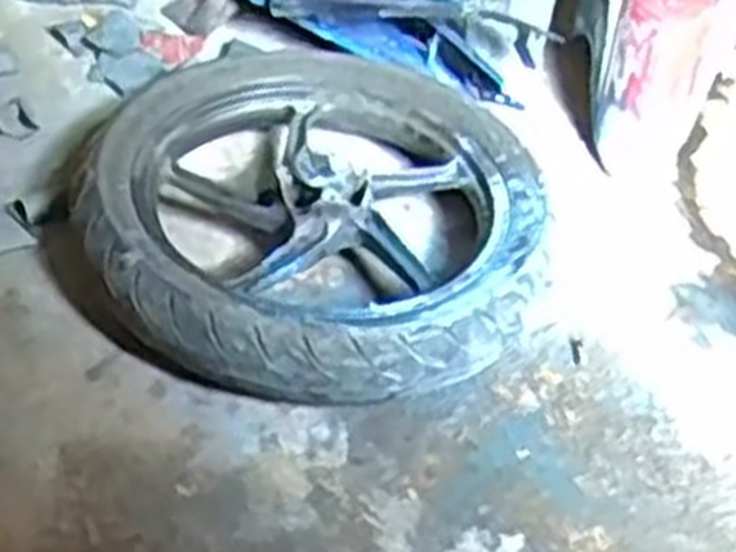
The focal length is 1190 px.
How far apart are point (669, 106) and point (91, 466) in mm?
816

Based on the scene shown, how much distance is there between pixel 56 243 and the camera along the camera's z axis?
3.927 ft

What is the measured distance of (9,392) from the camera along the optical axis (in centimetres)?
104.2

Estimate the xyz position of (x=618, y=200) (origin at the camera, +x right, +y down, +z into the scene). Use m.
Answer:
(0.287, -0.087, 1.387)

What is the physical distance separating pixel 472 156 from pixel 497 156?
0.028 meters

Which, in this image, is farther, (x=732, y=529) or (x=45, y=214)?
(x=45, y=214)

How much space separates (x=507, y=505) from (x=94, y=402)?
371 mm

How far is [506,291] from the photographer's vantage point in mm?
1100

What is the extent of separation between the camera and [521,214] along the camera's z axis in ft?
3.923

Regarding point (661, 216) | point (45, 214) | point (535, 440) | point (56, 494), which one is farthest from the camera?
point (661, 216)

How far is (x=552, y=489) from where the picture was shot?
104.6cm

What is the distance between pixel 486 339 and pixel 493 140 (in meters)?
0.279

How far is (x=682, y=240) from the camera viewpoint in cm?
133.6

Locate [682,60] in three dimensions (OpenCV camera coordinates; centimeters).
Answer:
(37.0, -25.3, 142.2)

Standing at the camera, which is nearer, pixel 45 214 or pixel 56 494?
pixel 56 494

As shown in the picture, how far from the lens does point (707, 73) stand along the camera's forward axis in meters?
1.507

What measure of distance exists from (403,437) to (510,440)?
0.324ft

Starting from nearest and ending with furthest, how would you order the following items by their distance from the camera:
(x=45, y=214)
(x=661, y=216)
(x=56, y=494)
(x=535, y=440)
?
(x=56, y=494)
(x=535, y=440)
(x=45, y=214)
(x=661, y=216)

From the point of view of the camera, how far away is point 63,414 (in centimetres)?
103.2

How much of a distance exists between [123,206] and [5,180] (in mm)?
196

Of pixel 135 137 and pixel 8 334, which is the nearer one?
pixel 8 334

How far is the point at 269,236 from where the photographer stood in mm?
1212

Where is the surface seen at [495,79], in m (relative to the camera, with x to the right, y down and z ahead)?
(0.152, -0.235, 1.435)
